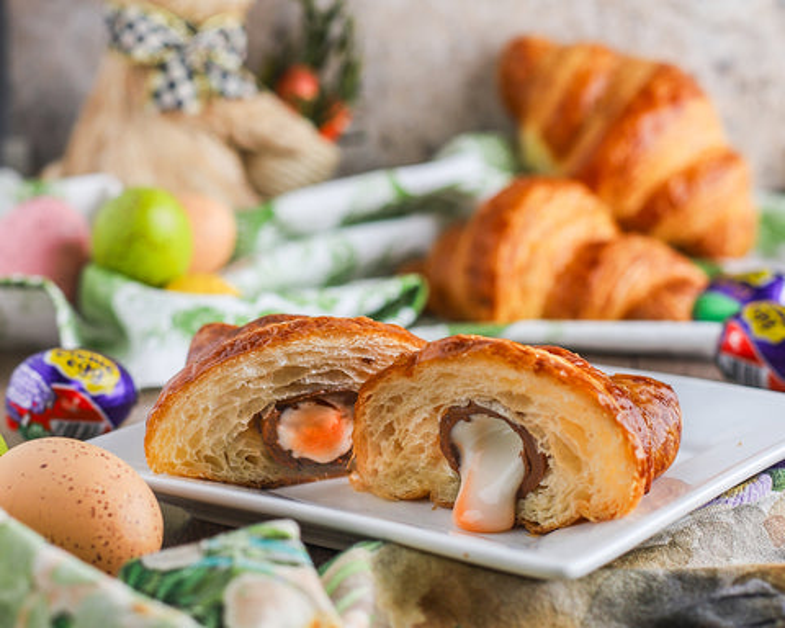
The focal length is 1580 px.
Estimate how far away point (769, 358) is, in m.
0.71
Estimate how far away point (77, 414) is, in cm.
66.0
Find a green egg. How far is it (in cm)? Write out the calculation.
Location: (143, 236)
Edge pixels: (95, 218), (192, 254)
Apparent span = sqrt((192 - 95)^2 + (254 - 218)^2) = 103 px
Real span ≈ 5.6 cm
Depth = focal length * real span / apparent span = 1580 * 5.6 / 103 = 85.9 cm
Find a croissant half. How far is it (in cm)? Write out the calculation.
Location: (514, 434)
Edge pixels: (357, 424), (677, 444)
Apparent span = sqrt((677 - 357)^2 + (444 - 424)^2) = 321 px
Real span ≈ 11.1 cm
Depth = focal length * real span / apparent span = 1580 * 11.1 / 321 = 54.6 cm
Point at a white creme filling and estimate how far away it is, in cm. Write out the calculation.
Location: (488, 473)
Edge pixels: (486, 530), (488, 416)
Apparent span = sqrt((488 - 486)^2 + (530 - 416)^2) = 114 px
Real span ≈ 4.0 cm
Depth = focal length * real span / apparent span = 1580 * 4.0 / 114 = 55.4 cm
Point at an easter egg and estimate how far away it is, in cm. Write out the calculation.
Location: (69, 394)
Edge pixels: (5, 399), (136, 390)
Apparent span = sqrt((136 - 5)^2 + (399 - 390)^2) = 131 px
Real span ≈ 5.5 cm
Depth = focal length * real span / apparent span = 1580 * 5.5 / 131 = 66.3 cm
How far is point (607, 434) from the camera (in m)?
0.53
